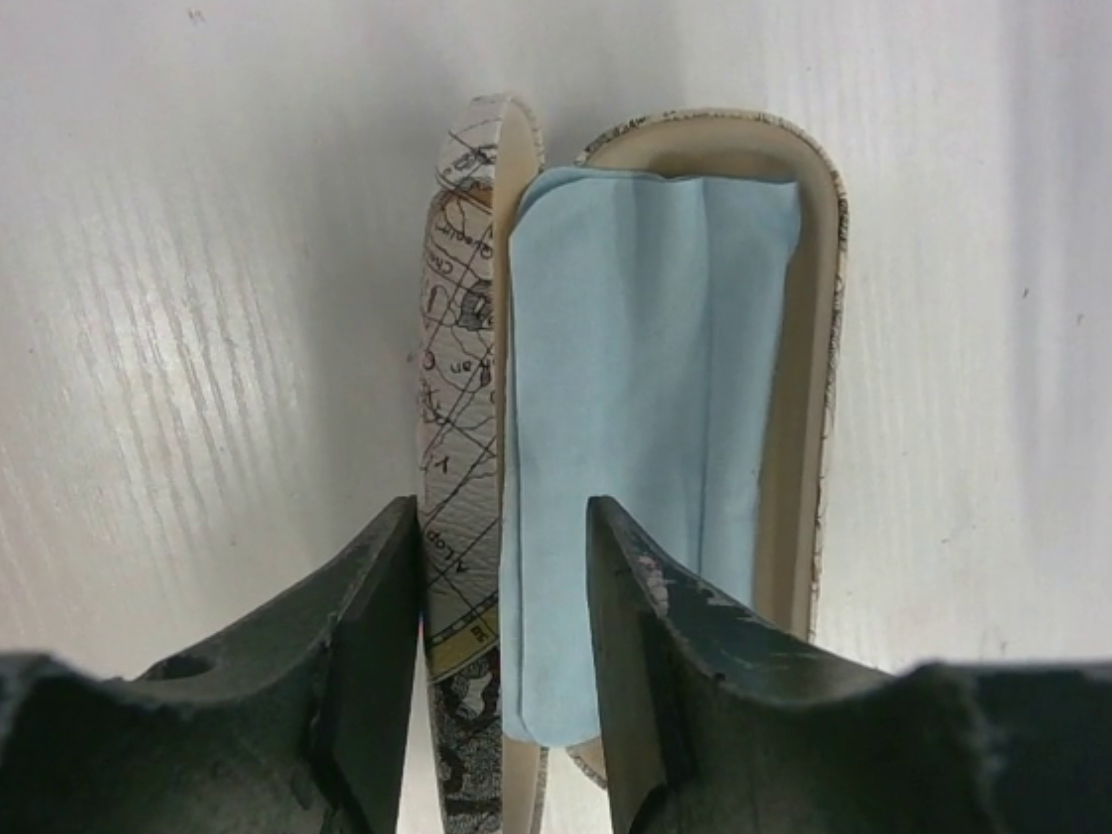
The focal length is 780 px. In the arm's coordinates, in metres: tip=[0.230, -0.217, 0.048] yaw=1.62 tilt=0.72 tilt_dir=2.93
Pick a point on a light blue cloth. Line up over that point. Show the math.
Light blue cloth: pixel (646, 277)
Going straight down, the gripper lands at: (470, 467)
Error right in the image ≈ 0.036 m
Error up in the image ≈ 0.043 m
Image right, in the arm's axes = (cos(yaw), sin(yaw)) = (cos(1.62), sin(1.62)) = (-0.049, 0.999)
Image up, in the arm's axes = (-sin(yaw), cos(yaw)) = (-0.999, -0.049)
Move = error right * image right + error up * image up = 0.036 * (-0.049, 0.999) + 0.043 * (-0.999, -0.049) = (-0.045, 0.034) m
Goal = tip + move = (0.230, -0.217) + (-0.045, 0.034) = (0.185, -0.183) m
Length of the move = sqrt((-0.045)^2 + 0.034^2) = 0.056 m
Lined up before moving (within 0.02 m)? 0.056 >= 0.02, so no
